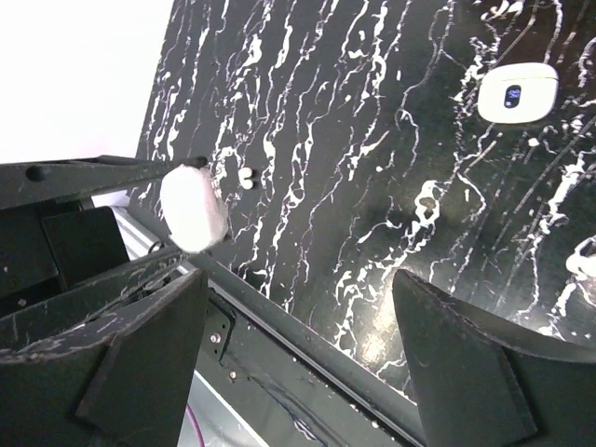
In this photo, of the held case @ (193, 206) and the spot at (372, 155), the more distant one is the spot at (372, 155).
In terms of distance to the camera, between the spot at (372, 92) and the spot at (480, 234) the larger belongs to the spot at (372, 92).
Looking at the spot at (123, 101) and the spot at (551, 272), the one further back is the spot at (123, 101).
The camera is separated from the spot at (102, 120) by 643mm.
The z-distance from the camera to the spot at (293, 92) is 448mm.
